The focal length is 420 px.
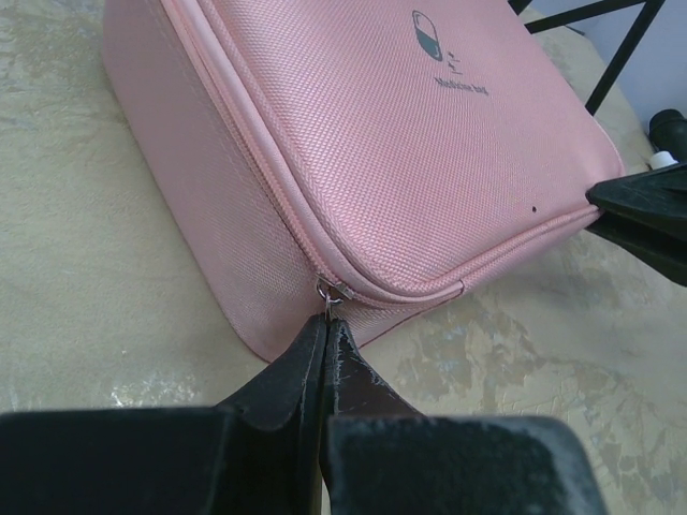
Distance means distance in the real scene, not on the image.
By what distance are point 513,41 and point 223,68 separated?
0.702 ft

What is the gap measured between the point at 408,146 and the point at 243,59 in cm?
6.9

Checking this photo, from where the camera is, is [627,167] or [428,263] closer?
[428,263]

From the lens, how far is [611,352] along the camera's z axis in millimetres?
342

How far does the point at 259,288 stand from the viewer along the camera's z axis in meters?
0.170

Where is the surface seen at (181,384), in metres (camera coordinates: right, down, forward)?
(-0.071, 0.052, 0.174)

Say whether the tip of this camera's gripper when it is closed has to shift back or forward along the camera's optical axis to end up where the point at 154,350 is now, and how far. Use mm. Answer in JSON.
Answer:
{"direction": "forward", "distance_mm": 27}

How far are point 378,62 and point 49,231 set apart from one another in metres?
0.157

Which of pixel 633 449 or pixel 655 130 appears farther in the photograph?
pixel 655 130

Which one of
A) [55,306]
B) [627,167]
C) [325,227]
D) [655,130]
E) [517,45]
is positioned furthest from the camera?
[655,130]

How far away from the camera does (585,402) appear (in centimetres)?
29.8

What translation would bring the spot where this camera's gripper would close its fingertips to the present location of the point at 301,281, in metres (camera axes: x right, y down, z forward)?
(-0.009, -0.017, 0.002)

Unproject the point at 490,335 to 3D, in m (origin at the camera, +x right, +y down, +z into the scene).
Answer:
(0.094, 0.050, 0.280)

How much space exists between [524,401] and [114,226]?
257 mm

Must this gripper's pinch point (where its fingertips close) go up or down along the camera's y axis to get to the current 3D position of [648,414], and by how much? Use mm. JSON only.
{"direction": "down", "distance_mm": 98}

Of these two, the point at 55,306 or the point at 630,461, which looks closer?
the point at 55,306

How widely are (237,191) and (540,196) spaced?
142 mm

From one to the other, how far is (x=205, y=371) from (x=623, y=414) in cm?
30.8

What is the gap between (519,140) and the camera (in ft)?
0.710

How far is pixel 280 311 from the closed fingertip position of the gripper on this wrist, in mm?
27

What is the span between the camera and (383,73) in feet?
0.588

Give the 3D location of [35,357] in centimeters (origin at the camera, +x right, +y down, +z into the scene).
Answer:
(-11.7, 3.6, 15.4)

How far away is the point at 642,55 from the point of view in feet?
2.238

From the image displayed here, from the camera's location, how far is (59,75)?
20.8 centimetres

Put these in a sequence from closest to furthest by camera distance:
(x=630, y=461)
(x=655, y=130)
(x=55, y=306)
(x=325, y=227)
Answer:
(x=325, y=227)
(x=55, y=306)
(x=630, y=461)
(x=655, y=130)

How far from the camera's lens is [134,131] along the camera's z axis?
0.205 metres

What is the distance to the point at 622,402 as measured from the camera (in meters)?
0.319
